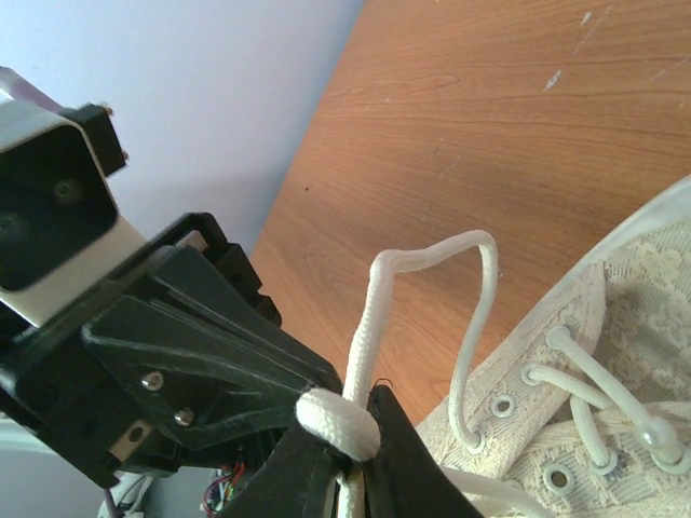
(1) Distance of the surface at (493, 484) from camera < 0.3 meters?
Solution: yes
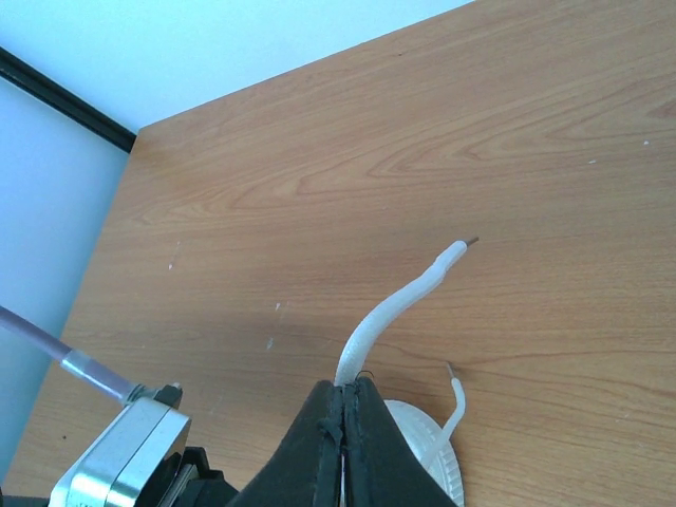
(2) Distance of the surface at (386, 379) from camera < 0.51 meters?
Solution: yes
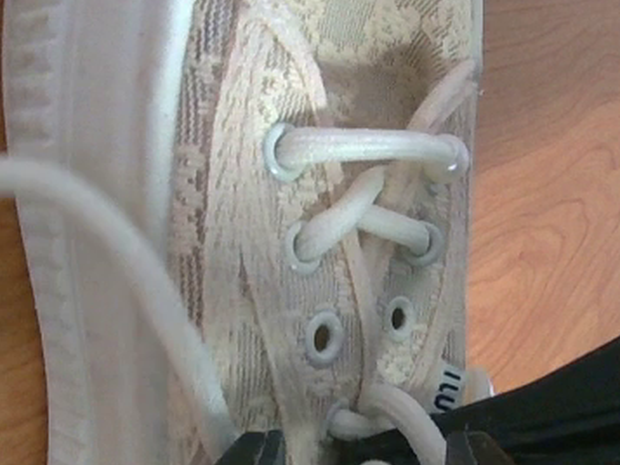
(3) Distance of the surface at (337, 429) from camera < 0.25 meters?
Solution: yes
